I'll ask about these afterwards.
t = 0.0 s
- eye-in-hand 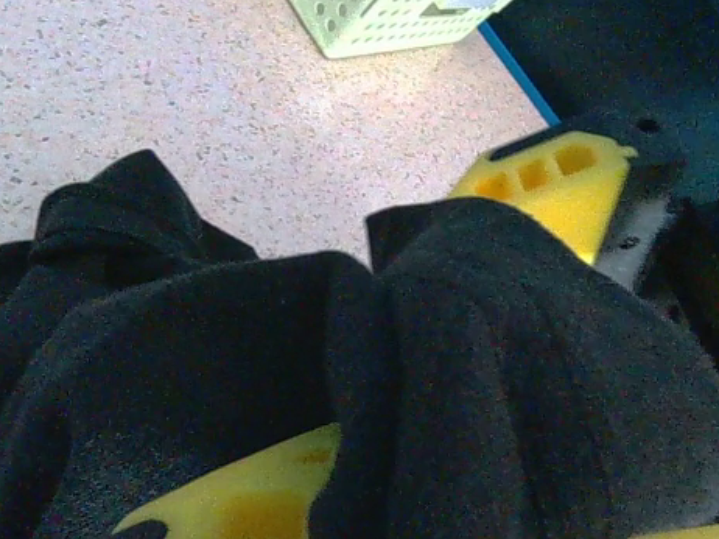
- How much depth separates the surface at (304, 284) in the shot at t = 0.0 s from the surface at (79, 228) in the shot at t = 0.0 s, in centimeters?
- 11.3 cm.
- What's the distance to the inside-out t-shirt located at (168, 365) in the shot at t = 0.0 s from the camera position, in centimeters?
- 10.5 cm.
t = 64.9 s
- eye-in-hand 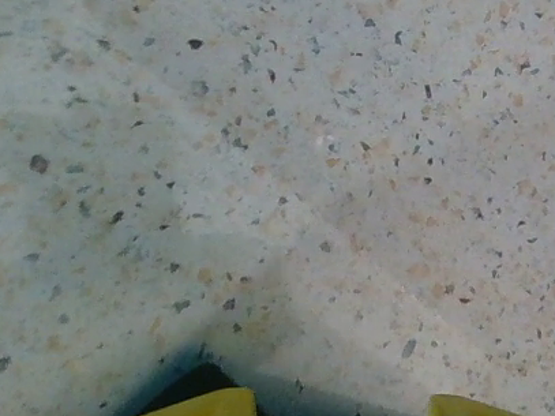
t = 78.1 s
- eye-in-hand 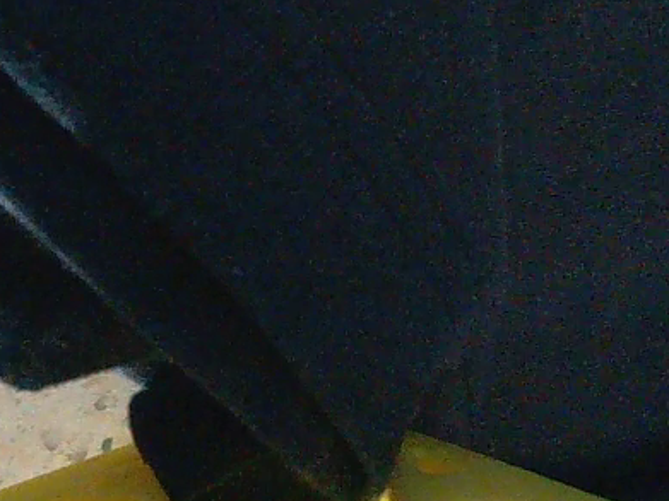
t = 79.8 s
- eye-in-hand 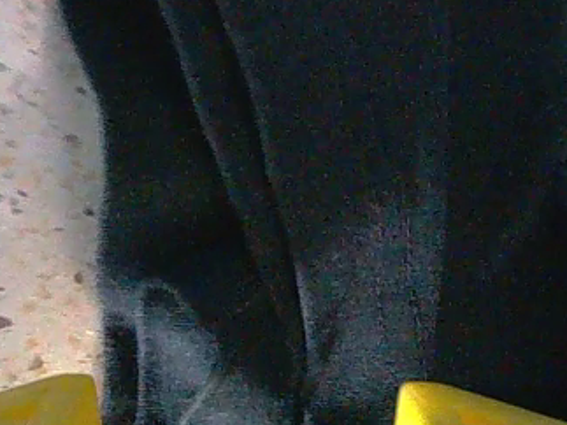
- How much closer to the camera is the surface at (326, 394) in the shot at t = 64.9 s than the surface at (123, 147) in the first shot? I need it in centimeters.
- 18.2 cm.
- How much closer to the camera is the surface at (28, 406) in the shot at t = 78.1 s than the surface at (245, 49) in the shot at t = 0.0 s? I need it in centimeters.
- 31.2 cm.
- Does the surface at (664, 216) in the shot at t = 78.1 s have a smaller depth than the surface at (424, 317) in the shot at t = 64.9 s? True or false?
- True.
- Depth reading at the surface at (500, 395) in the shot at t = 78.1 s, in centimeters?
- 11.4 cm.
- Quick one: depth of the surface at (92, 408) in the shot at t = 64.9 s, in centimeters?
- 11.6 cm.
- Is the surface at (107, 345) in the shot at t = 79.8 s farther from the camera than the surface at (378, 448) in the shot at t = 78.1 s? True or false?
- True.
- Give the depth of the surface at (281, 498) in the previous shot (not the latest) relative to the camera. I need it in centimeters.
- 7.0 cm.
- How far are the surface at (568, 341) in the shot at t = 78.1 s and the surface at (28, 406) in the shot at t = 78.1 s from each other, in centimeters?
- 8.5 cm.
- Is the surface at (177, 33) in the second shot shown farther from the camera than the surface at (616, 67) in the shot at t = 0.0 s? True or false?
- False.
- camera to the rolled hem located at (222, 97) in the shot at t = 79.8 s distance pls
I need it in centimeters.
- 10.0 cm.
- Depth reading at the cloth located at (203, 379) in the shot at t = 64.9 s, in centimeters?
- 12.3 cm.
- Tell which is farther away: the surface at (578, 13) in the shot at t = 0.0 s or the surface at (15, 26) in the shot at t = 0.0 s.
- The surface at (578, 13) in the shot at t = 0.0 s.
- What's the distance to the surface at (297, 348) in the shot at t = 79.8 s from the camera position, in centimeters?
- 11.1 cm.
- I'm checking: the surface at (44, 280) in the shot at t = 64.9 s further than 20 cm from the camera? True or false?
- False.
